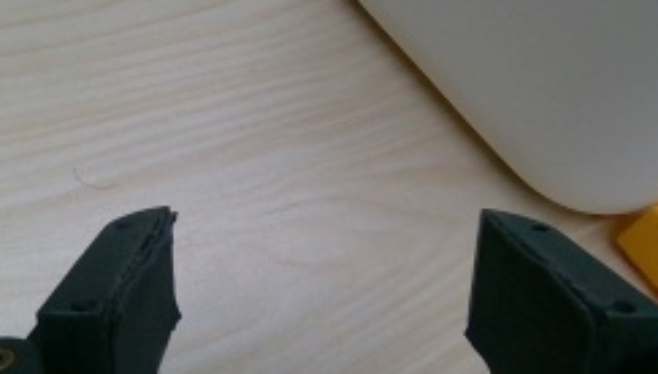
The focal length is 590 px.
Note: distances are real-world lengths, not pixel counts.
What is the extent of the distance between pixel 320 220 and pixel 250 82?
0.200 feet

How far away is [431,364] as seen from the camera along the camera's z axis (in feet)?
0.527

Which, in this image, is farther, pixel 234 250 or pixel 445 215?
pixel 445 215

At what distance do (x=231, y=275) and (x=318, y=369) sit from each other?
0.036 m

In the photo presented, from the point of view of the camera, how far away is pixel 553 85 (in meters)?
0.172

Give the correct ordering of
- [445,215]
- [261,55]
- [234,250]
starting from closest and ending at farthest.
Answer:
[234,250] < [445,215] < [261,55]

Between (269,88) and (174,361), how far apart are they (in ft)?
0.341

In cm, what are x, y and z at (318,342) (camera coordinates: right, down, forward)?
(-0.3, 4.2, 15.7)

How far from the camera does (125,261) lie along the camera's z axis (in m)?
0.078

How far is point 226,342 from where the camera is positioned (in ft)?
0.497

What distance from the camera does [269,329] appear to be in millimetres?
156

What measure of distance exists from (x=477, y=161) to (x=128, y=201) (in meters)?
0.118

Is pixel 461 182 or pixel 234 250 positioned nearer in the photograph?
pixel 234 250

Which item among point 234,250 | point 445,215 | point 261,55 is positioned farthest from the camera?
point 261,55

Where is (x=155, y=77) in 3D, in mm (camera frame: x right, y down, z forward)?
(-60, -38, 202)

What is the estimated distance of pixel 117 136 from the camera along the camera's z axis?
184mm

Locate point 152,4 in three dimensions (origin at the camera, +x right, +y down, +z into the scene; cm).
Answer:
(-6.8, -7.0, 22.4)

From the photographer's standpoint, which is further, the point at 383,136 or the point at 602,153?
the point at 383,136

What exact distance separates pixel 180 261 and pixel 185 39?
0.093 meters

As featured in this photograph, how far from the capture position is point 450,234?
0.618ft

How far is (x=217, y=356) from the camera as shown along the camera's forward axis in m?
0.149

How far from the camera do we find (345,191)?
0.623ft

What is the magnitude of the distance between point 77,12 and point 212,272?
11.8cm
